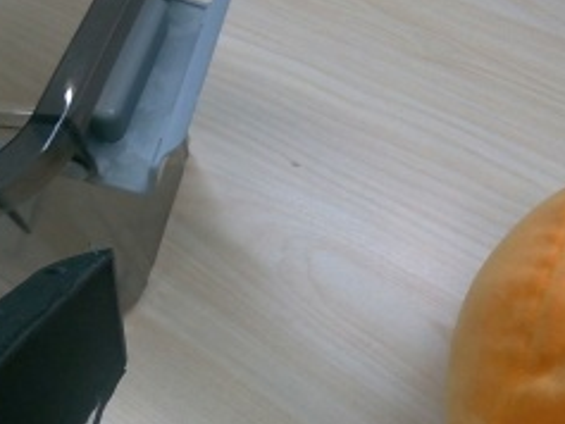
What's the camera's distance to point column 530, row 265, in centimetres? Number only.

15.3

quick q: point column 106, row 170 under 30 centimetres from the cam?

yes

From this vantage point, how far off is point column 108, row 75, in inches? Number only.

6.5

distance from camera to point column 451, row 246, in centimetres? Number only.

25.3

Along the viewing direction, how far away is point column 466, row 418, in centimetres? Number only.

15.1

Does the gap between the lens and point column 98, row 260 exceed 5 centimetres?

yes

